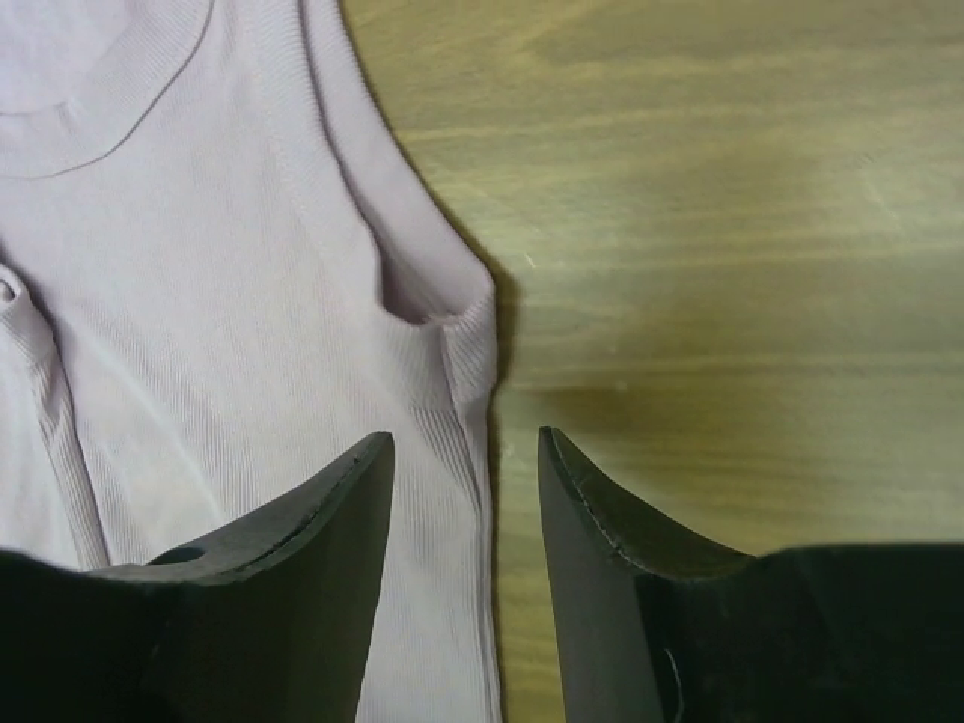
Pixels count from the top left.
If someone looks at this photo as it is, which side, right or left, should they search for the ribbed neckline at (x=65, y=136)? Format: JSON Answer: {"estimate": "left"}
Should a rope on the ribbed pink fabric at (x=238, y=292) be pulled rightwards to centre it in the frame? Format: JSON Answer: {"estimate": "yes"}
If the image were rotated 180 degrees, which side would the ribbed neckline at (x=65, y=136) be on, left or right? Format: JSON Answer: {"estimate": "right"}
